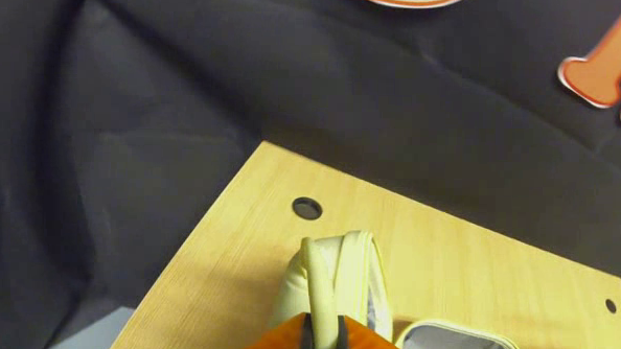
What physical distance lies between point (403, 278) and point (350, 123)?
0.33 meters

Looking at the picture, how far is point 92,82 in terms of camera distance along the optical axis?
21.48 inches

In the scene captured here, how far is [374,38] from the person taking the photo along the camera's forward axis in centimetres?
46.3

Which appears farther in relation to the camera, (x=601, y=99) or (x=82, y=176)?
(x=82, y=176)

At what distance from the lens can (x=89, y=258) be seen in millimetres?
789

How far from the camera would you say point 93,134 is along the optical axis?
61.3cm

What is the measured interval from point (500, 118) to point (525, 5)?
0.22 m

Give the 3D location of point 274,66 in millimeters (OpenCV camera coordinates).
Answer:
(-64, -214, 553)

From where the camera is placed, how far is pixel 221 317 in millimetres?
390

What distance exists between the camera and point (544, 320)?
0.51 m

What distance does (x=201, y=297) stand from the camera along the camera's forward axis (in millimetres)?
406

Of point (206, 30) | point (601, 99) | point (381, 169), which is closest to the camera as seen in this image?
point (601, 99)

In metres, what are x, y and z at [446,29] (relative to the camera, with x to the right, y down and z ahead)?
(0.196, -0.241, 0.416)

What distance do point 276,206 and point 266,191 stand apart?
43 mm

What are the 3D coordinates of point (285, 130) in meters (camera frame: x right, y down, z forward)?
(-0.050, -0.102, 0.669)

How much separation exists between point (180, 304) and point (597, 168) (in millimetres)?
766

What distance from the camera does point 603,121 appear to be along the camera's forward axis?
0.41 m

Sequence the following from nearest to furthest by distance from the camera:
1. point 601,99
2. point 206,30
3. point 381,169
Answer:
point 601,99
point 206,30
point 381,169

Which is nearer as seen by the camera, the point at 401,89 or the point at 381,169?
the point at 401,89

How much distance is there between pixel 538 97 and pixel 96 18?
821mm

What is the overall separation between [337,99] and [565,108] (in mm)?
399

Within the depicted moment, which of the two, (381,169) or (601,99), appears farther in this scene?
(381,169)

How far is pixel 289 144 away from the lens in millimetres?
698
